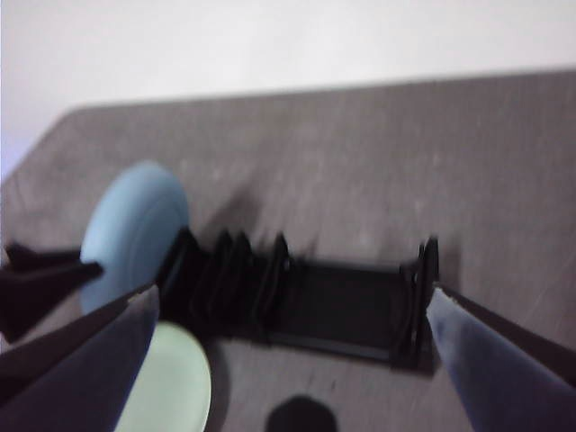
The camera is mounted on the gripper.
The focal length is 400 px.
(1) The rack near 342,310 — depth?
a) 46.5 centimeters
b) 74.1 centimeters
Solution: a
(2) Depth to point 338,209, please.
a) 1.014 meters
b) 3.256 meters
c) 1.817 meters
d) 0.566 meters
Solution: d
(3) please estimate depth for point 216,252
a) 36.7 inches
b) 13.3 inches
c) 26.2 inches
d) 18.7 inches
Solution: d
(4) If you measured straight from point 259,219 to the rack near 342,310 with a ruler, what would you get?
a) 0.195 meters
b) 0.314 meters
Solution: a
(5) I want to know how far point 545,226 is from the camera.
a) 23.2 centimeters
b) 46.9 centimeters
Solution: b
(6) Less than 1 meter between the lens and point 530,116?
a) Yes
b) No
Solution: a
